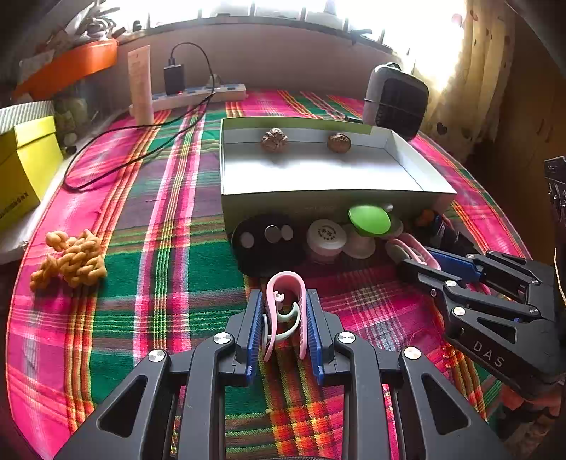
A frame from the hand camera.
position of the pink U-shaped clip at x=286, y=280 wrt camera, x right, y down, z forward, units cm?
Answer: [0.2, 2.2, 12.1]
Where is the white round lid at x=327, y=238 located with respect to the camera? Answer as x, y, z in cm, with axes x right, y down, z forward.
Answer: [2.9, -0.1, 14.1]
